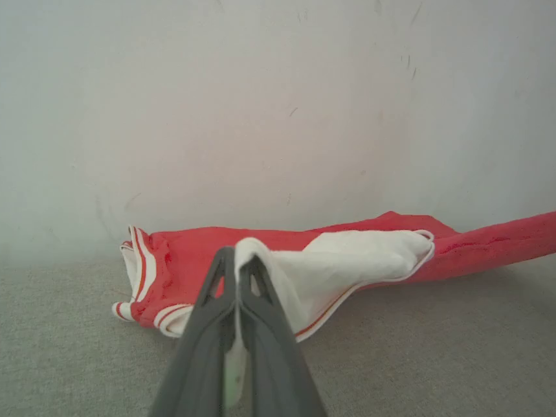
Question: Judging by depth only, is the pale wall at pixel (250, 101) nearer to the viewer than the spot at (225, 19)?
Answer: No.

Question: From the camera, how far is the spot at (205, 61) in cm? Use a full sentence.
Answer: Relative to the camera, the spot at (205, 61) sits at a depth of 34.0 cm.

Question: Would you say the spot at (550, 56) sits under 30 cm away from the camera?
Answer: No.

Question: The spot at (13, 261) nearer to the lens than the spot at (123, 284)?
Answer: No.

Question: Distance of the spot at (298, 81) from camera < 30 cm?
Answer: No.

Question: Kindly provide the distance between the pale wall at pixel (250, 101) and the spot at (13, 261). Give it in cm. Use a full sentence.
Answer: The real-world distance between the pale wall at pixel (250, 101) and the spot at (13, 261) is approximately 35.6 cm.

